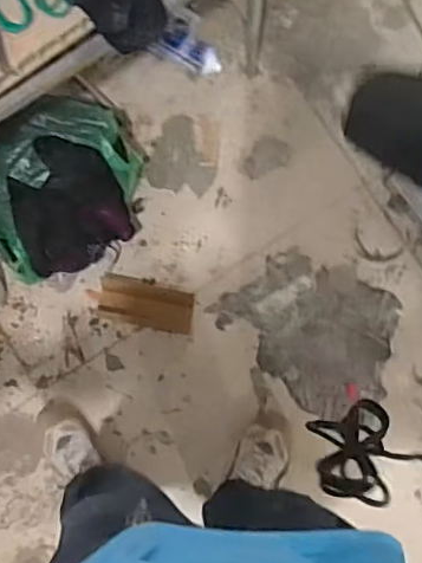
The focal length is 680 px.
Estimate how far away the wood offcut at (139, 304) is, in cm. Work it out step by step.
Endpoints: (99, 289), (192, 317)
Physical size ≈ 20.5 cm
Size in pixels = sqrt((192 - 99)^2 + (317 - 289)^2) = 97 px
Depth = focal length * physical size / size in pixels = 680 * 20.5 / 97 = 143.7 cm
